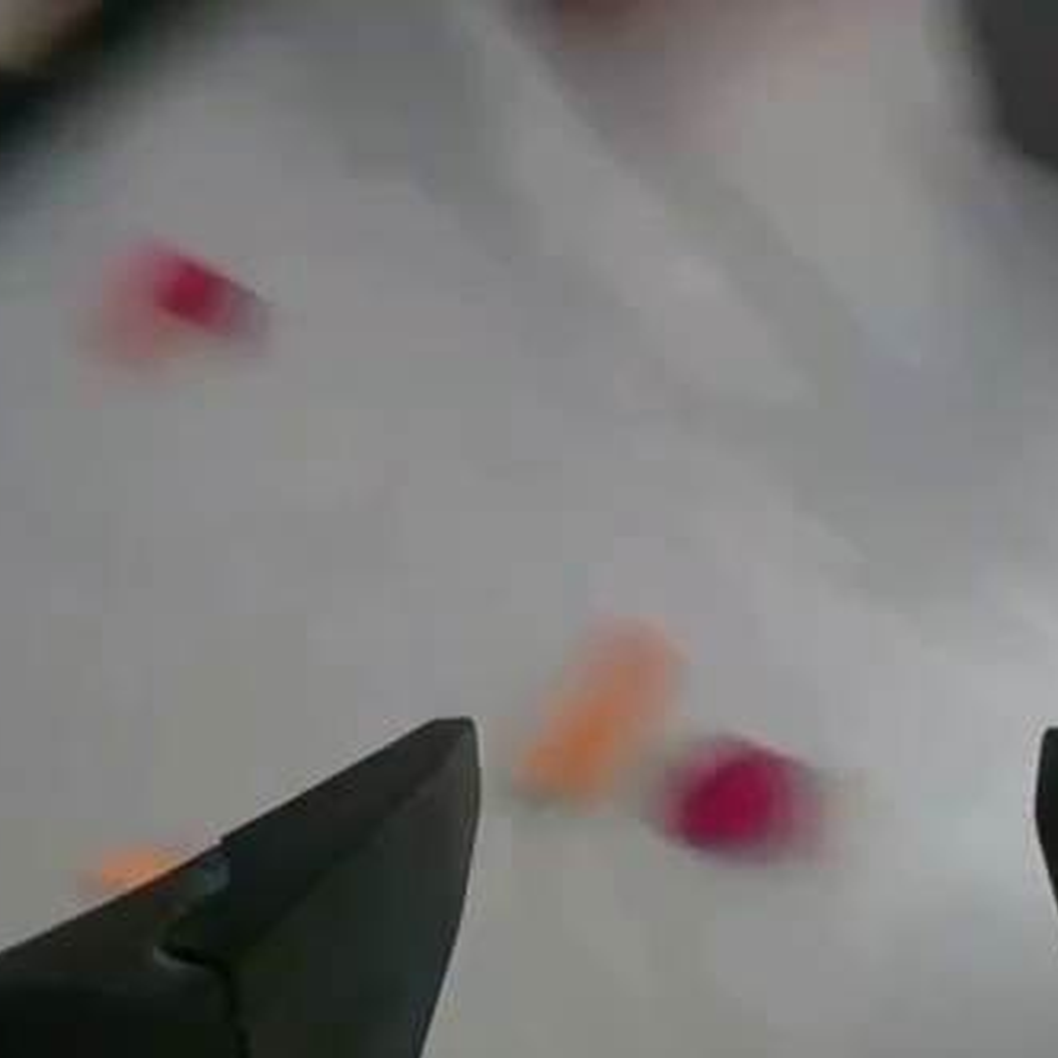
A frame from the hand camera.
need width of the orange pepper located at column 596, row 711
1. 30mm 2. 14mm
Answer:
1
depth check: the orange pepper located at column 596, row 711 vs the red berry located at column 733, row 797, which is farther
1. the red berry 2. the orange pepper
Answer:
2
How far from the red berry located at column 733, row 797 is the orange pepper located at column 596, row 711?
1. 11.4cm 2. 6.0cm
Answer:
2
